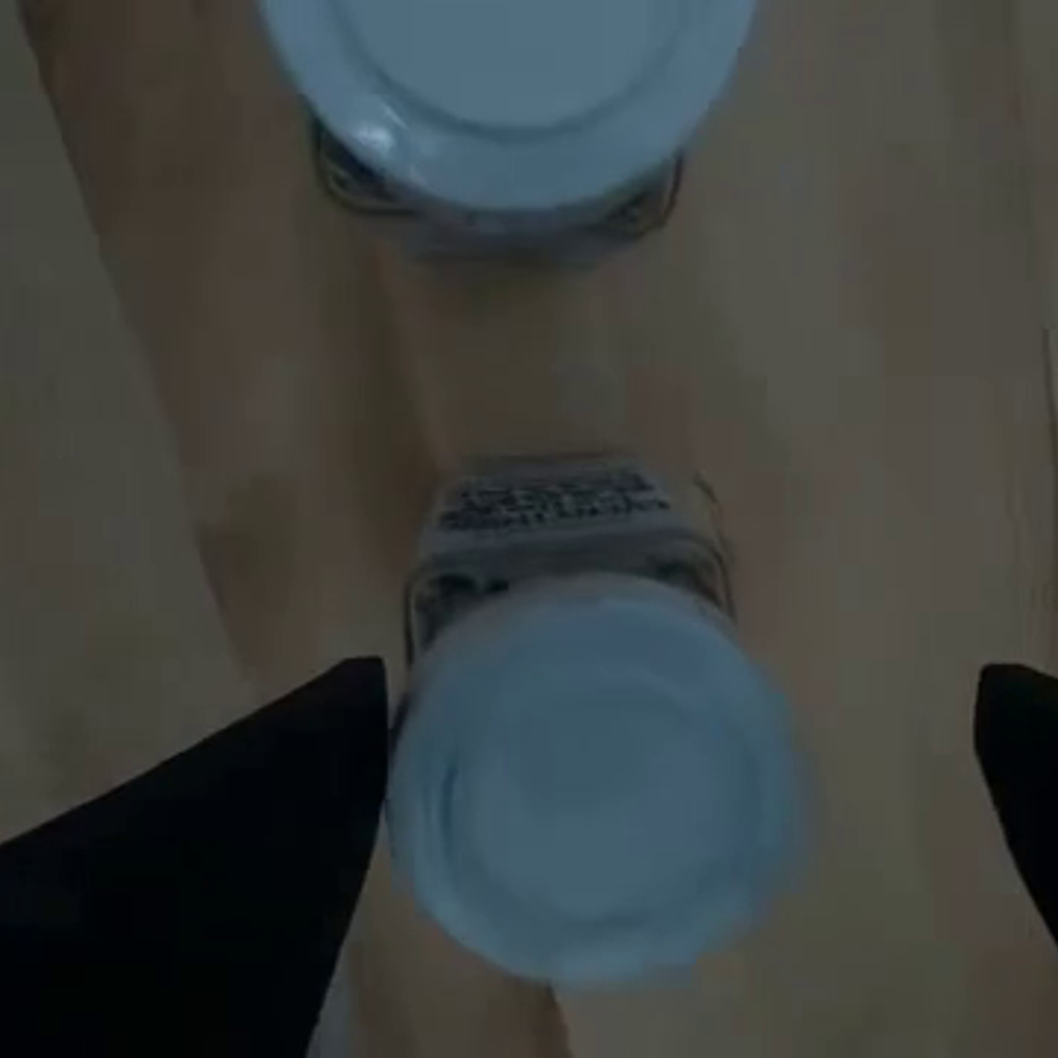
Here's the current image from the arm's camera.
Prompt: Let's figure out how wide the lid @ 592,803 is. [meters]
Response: Best guess: 0.043 m.

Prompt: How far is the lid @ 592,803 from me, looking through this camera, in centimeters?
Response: It's roughly 10.1 cm from the lens.

